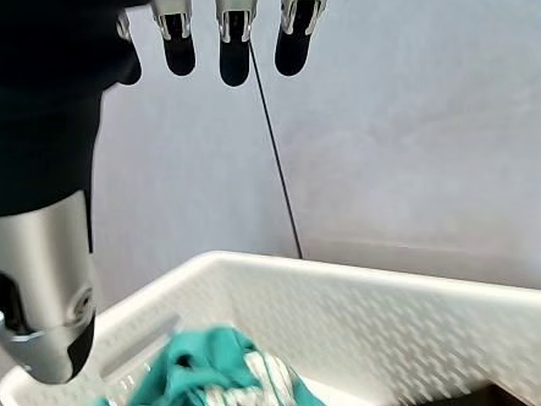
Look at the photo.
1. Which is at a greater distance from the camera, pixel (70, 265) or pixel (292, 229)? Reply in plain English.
In terms of distance to the camera, between pixel (70, 265) and pixel (292, 229) the larger belongs to pixel (292, 229).
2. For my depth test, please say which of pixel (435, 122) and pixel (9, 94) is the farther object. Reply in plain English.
Of pixel (435, 122) and pixel (9, 94), the one sitting further away is pixel (435, 122).
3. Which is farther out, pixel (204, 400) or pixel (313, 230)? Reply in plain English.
Between pixel (204, 400) and pixel (313, 230), the object deeper in the scene is pixel (313, 230).
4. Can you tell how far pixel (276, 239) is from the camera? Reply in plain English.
The distance from the camera to pixel (276, 239) is 56.2 centimetres.
